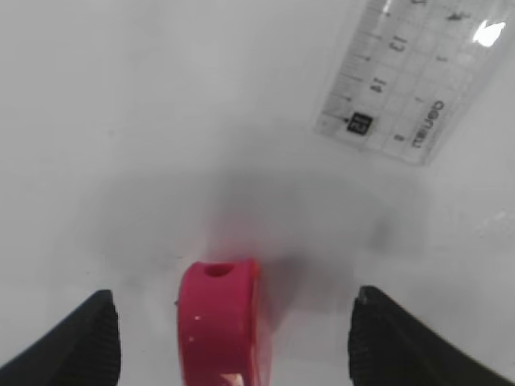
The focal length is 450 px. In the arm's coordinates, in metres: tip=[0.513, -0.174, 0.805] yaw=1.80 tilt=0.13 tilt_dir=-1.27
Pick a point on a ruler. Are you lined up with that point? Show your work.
Ruler: at (418, 53)
Going straight down, the gripper lands at: (231, 301)
Offset right in the image ≈ 0.042 m
Offset up in the image ≈ 0.062 m
Image right, in the arm's axes = (cos(yaw), sin(yaw)) = (cos(1.80), sin(1.80)) = (-0.227, 0.974)
Image up, in the arm's axes = (-sin(yaw), cos(yaw)) = (-0.974, -0.227)
Move = offset right × image right + offset up × image up = 0.042 × (-0.227, 0.974) + 0.062 × (-0.974, -0.227) = (-0.070, 0.027) m
New position = tip + move = (0.513, -0.174) + (-0.070, 0.027) = (0.443, -0.147) m
Distance to move = √((-0.070)² + 0.027²) = 0.075 m
Lined up (within 0.02 m)? 0.075 ≥ 0.02, so no
